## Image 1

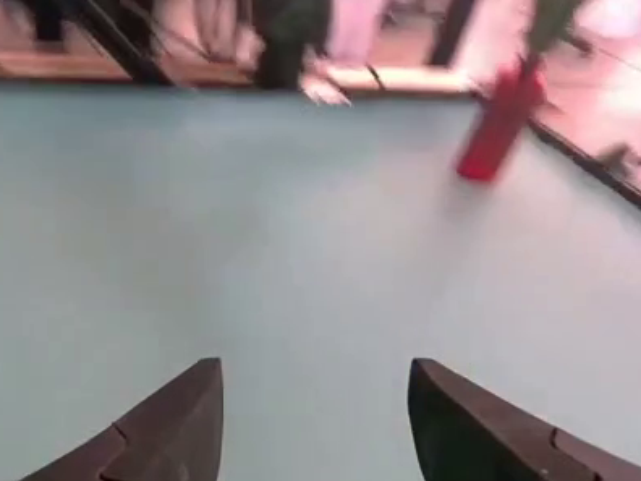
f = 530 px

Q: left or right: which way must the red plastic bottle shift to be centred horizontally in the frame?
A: left
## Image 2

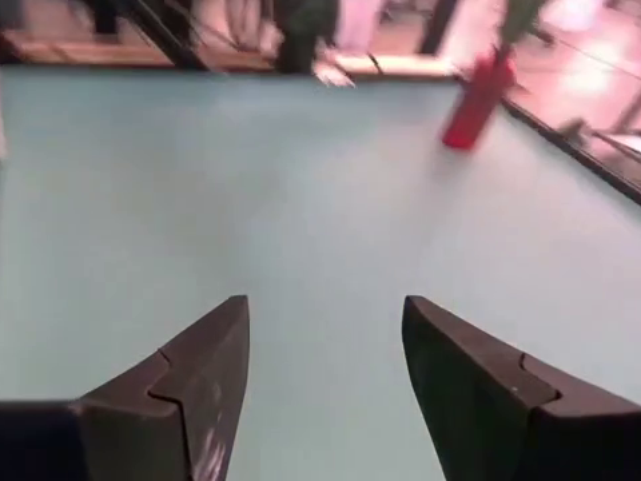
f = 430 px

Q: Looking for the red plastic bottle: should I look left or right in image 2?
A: right
